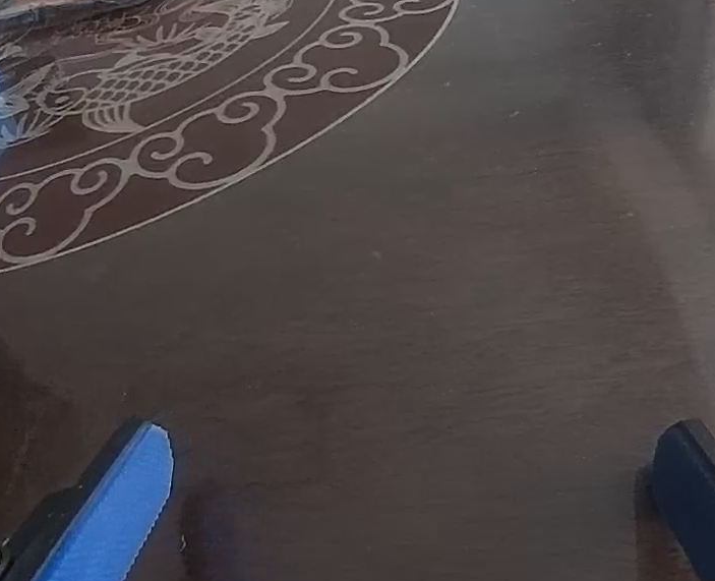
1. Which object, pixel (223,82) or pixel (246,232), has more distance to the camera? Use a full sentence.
Between pixel (223,82) and pixel (246,232), the one lying at greater depth is pixel (223,82).
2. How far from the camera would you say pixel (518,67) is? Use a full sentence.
The camera depth at pixel (518,67) is 21 centimeters.
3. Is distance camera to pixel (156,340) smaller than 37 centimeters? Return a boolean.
True
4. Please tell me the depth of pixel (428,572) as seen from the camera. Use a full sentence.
The z-distance from the camera to pixel (428,572) is 11 centimeters.
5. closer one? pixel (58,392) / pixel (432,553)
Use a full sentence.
Of pixel (58,392) and pixel (432,553), the shallower in depth is pixel (432,553).
